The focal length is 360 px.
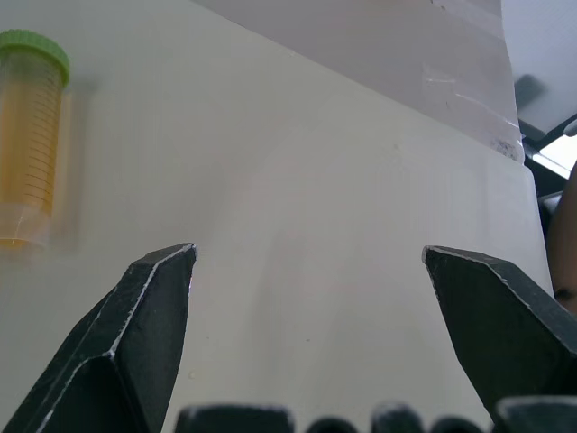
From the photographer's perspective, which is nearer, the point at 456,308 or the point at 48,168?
the point at 456,308

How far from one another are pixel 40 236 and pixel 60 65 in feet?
0.331

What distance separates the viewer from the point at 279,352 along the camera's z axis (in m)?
0.174

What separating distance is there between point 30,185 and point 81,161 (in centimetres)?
3.5

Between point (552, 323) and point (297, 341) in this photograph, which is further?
point (297, 341)

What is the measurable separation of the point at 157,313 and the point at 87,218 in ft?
0.457

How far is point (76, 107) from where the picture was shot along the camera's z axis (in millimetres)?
215

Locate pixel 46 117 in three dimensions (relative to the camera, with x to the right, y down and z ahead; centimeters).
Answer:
(-12.5, -5.2, 18.7)

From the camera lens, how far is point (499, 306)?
0.230 feet

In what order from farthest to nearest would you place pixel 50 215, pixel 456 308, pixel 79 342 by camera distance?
pixel 50 215 > pixel 456 308 > pixel 79 342

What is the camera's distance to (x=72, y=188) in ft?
0.625

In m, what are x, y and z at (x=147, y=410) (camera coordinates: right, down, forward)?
(-0.025, 0.036, 0.064)

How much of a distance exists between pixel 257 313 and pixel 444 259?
0.366 feet

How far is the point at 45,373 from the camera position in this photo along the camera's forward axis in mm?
56

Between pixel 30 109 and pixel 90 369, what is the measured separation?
0.181 meters

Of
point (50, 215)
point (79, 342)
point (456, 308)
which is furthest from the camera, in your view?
point (50, 215)

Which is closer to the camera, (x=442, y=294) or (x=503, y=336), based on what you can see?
(x=503, y=336)

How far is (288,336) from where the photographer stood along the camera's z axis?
0.180 metres

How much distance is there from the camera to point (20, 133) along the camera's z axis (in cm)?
17.7

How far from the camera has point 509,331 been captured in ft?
0.221

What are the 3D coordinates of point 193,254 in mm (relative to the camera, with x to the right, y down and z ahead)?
(-26, 11, 101)

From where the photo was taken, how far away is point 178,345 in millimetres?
82

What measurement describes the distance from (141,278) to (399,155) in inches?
10.23
